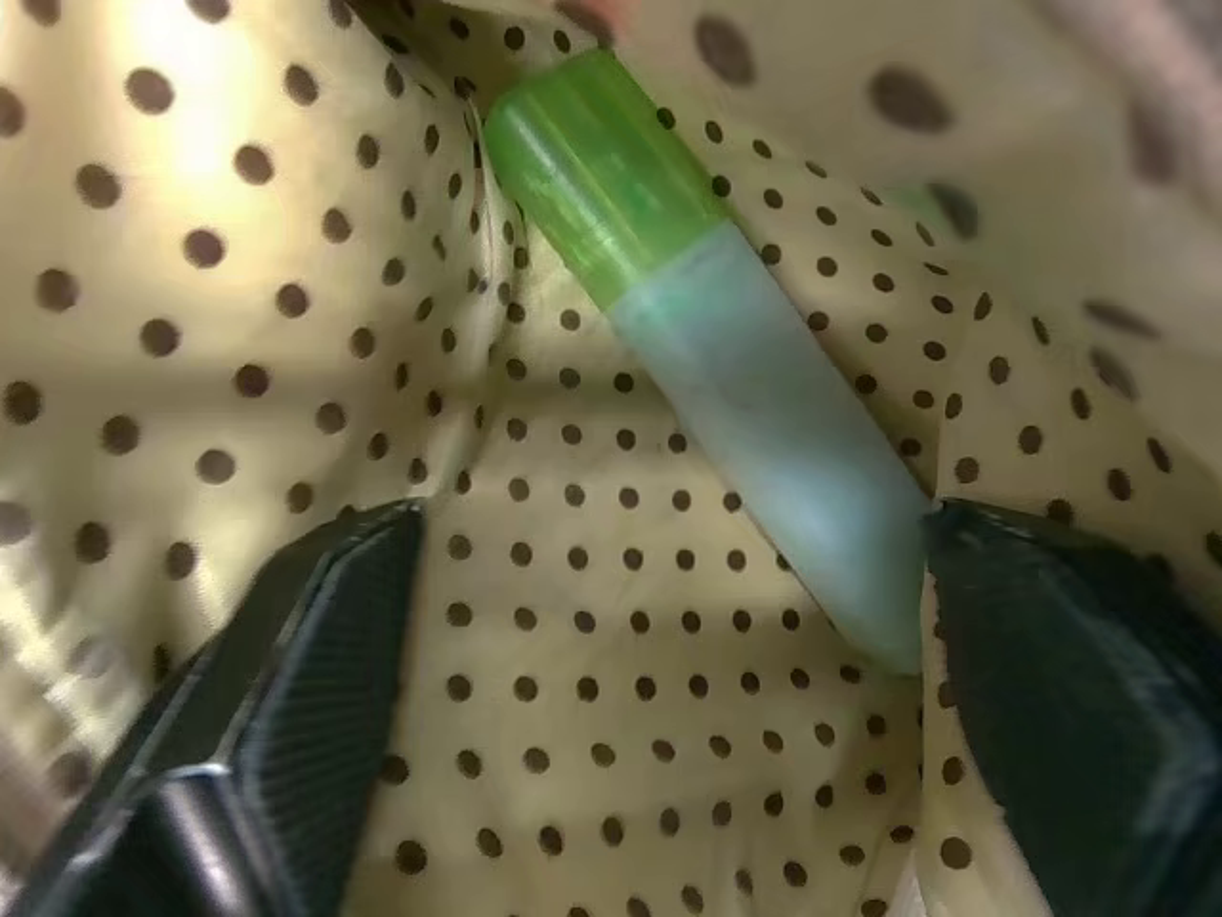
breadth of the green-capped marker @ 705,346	2.3 centimetres.
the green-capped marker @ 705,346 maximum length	9.6 centimetres.
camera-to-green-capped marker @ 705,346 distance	11.3 centimetres.
